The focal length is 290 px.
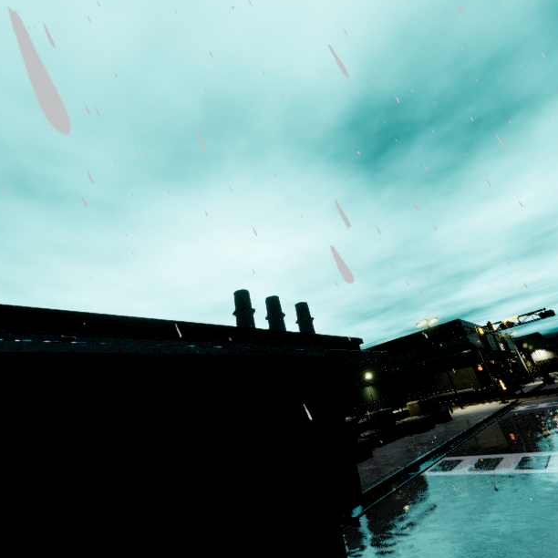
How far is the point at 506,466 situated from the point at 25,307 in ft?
76.4

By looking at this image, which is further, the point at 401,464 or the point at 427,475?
the point at 401,464

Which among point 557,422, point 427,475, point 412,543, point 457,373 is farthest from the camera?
point 457,373

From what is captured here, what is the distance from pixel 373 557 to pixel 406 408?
2226 cm

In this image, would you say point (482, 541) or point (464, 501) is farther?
point (464, 501)

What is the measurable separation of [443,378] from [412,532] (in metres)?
37.7

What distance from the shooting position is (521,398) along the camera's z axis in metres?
29.7

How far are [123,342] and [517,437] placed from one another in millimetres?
17880

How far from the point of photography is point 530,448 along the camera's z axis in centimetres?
1133

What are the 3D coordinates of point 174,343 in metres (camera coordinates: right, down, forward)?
(-1.52, 0.95, 4.23)

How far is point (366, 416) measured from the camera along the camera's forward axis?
1851 cm

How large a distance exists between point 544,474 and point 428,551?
5.50 metres

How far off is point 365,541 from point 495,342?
64121 mm

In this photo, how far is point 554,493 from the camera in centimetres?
688

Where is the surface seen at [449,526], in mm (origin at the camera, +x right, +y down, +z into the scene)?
(3715, 5434, 6285)

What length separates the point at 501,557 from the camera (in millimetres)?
4849

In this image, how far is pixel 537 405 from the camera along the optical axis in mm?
23979

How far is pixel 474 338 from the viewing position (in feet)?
148

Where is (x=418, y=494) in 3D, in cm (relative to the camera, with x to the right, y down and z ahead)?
(416, 649, 863)

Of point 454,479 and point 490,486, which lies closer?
point 490,486

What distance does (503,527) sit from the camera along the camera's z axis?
19.0 feet

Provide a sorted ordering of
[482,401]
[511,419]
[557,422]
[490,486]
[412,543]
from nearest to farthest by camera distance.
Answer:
[412,543] → [490,486] → [557,422] → [511,419] → [482,401]

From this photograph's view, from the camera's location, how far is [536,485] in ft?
24.9
